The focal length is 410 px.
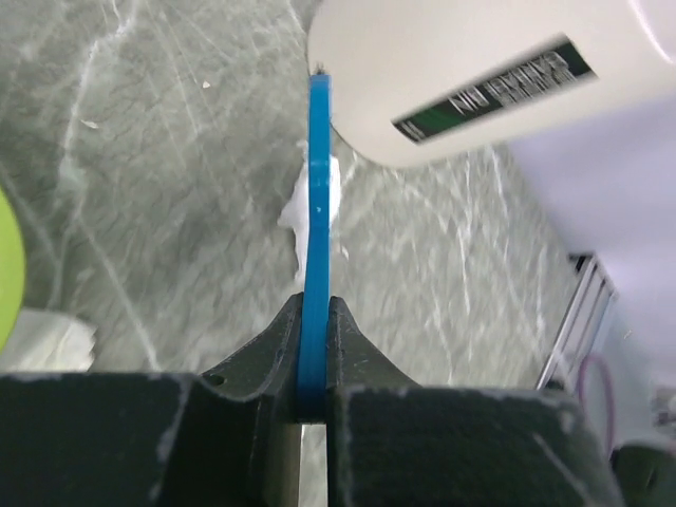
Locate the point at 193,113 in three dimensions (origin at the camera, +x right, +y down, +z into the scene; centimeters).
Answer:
(-9.2, -9.1, 26.4)

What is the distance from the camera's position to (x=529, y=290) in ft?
1.53

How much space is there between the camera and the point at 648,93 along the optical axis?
0.656ft

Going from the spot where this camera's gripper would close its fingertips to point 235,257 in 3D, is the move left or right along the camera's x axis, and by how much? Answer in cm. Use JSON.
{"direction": "left", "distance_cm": 6.1}

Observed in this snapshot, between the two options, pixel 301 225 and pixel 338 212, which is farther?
pixel 338 212

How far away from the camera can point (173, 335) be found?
0.804 ft

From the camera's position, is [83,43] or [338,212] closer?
[83,43]

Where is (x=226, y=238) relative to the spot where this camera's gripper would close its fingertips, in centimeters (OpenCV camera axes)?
(-6.6, -2.9, 12.0)

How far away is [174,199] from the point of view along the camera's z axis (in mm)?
253

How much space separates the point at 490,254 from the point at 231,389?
0.41 metres

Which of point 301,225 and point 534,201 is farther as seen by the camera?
point 534,201

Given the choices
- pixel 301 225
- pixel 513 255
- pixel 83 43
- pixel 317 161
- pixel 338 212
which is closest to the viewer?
pixel 317 161

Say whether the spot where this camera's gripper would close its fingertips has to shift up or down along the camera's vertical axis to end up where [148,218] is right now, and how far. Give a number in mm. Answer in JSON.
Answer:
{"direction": "up", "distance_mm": 40}

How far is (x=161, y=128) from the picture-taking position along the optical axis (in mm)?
251

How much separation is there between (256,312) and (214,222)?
6.5 cm

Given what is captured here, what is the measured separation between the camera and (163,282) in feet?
0.80

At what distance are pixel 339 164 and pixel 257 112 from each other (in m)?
0.07

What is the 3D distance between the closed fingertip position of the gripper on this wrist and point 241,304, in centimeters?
13.5

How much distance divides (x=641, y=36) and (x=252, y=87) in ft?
0.73

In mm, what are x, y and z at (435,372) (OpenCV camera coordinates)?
(88, 104, 368)

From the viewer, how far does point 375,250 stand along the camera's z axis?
0.34m

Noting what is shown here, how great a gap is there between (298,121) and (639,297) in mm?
538

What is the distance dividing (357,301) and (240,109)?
0.17m

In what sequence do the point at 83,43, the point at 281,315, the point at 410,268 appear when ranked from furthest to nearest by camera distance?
the point at 410,268 > the point at 83,43 > the point at 281,315

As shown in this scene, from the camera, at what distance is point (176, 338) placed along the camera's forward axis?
0.25 metres

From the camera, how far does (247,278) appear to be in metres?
0.28

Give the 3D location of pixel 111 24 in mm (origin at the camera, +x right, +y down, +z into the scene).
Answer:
(-133, -136, 241)
